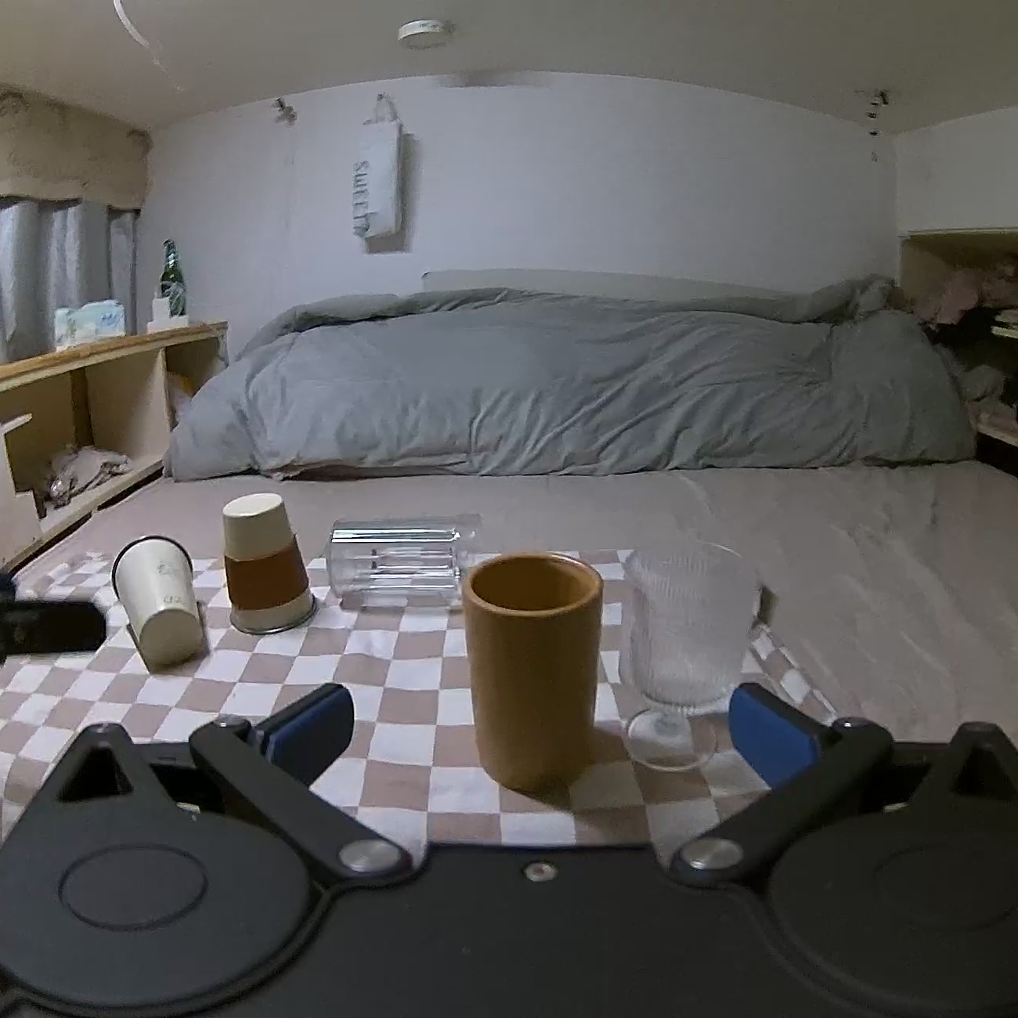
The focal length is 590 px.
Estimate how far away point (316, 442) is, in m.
1.066
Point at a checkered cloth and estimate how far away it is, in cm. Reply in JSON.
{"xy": [431, 796], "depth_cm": 30.4}
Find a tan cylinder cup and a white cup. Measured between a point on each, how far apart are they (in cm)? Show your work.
Tan cylinder cup: pixel (518, 733), depth ≈ 29.5 cm
White cup: pixel (152, 574), depth ≈ 41.1 cm
Gap across the image ≈ 32.6 cm
Depth gap = 41.1 − 29.5 = 11.6 cm
Straight-line distance = √(gap across the image² + depth gap²) = √(32.6² + 11.6²) = 34.6 cm
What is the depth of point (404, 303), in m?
1.314
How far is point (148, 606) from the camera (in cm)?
38.5
